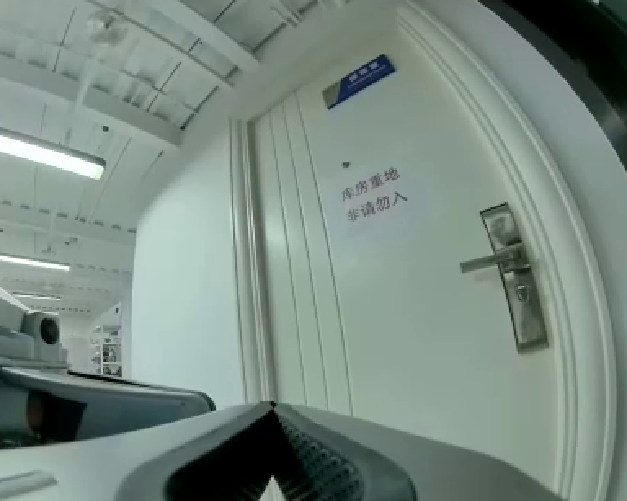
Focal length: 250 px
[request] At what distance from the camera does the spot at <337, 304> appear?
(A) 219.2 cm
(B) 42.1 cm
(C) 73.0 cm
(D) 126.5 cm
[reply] C
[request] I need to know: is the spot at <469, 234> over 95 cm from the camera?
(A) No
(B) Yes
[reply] A
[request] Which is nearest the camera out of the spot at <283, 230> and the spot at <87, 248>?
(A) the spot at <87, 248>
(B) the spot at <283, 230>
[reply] B
